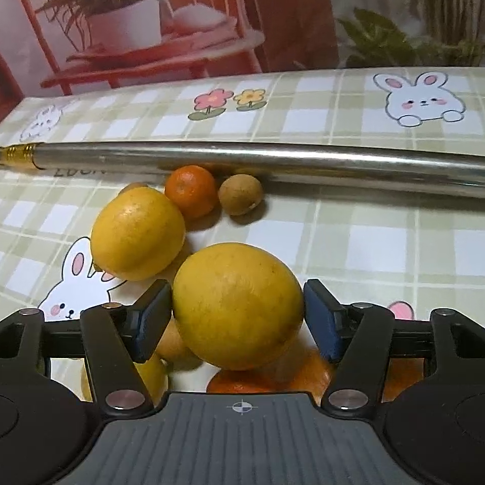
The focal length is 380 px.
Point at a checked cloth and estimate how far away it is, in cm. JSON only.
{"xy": [484, 251], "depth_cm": 19.1}
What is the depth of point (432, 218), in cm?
21.8
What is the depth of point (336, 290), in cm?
20.8
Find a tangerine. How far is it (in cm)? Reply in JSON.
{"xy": [190, 190], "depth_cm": 25.5}
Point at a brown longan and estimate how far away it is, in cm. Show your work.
Position in the image: (240, 194)
Endpoints: (219, 201), (262, 187)
Size in pixels = √((262 - 219)² + (201 - 187)²) = 45 px
Real size ≈ 3.0 cm
Distance from the camera = focal length × real size / size in pixels = 380 × 3.0 / 45 = 25.3 cm
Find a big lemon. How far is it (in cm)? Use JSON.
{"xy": [238, 305], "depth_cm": 12.3}
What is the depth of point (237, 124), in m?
0.34
